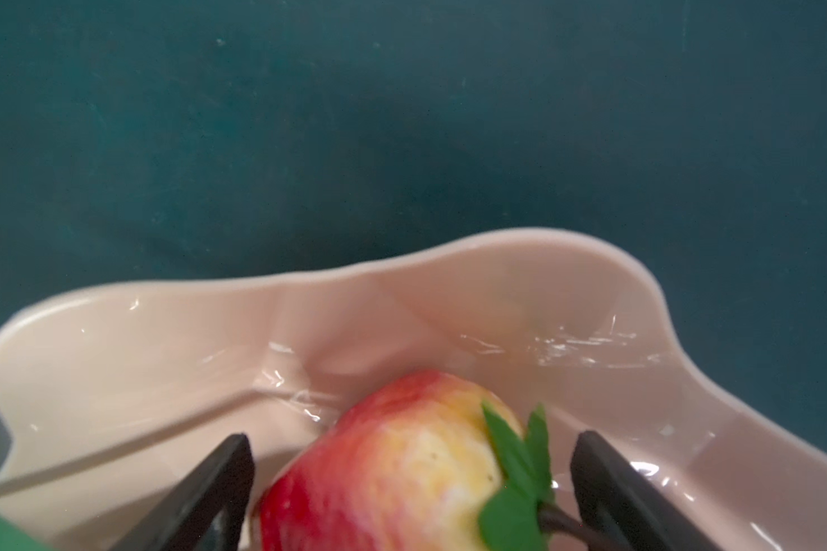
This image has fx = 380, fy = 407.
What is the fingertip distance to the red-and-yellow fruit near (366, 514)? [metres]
Approximately 0.021 metres.
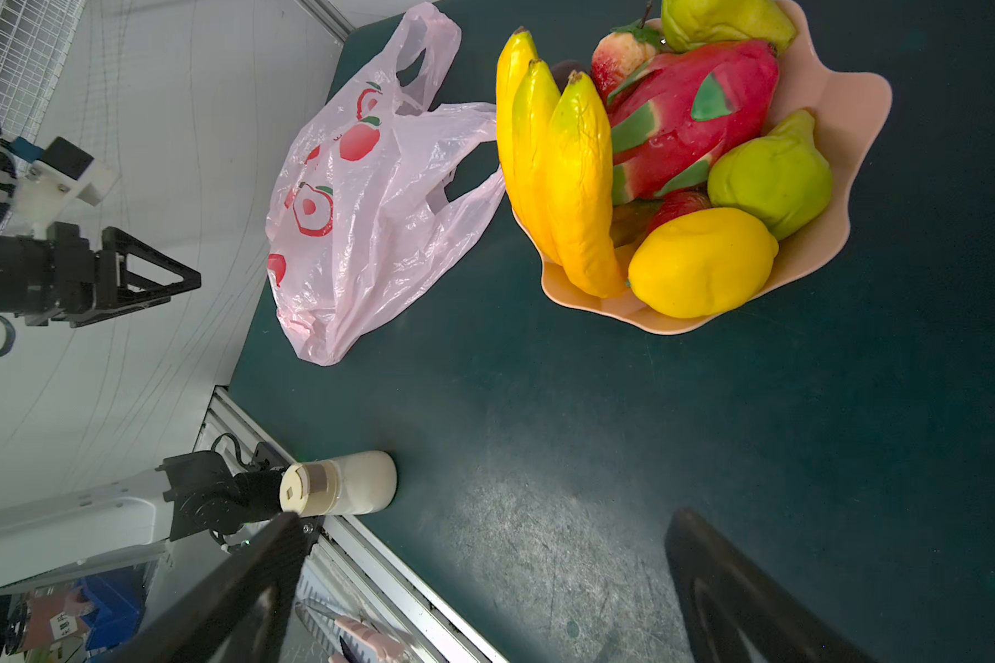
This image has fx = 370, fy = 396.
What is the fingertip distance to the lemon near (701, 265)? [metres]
Approximately 0.200 metres.
